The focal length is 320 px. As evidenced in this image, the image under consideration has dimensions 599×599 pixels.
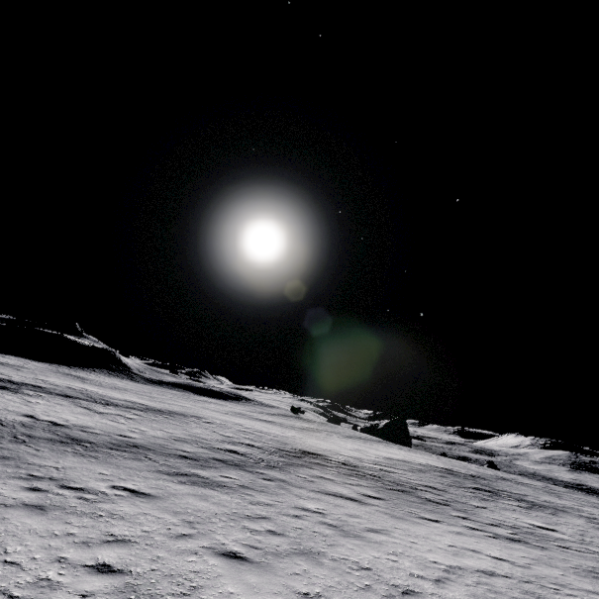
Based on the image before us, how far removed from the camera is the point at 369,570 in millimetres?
6903

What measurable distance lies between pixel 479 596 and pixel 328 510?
203 inches

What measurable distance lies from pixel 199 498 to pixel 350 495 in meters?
7.46

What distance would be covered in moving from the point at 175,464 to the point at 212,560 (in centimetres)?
767

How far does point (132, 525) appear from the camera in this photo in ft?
22.2

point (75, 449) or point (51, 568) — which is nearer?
point (51, 568)

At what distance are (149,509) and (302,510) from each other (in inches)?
193

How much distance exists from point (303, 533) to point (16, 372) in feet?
126

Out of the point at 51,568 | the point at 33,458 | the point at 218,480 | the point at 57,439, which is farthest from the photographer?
the point at 57,439

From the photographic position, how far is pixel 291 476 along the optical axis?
49.1ft

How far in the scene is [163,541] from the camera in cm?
635

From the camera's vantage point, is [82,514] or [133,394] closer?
[82,514]

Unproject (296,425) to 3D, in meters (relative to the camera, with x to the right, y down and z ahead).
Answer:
(-0.36, 19.34, 47.53)

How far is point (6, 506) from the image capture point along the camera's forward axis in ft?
21.2

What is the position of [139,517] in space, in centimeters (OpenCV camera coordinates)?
(-366, 505, 723)

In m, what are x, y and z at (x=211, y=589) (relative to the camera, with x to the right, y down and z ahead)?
(-1.41, 4.72, 5.04)

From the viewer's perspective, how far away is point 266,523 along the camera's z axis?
848 centimetres

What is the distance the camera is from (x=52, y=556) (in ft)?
16.7

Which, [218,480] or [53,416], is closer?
[218,480]

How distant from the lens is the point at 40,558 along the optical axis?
16.3 ft

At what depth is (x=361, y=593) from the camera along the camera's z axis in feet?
19.3

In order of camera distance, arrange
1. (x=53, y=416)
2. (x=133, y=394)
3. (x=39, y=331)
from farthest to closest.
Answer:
(x=39, y=331)
(x=133, y=394)
(x=53, y=416)

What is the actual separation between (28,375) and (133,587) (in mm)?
38147
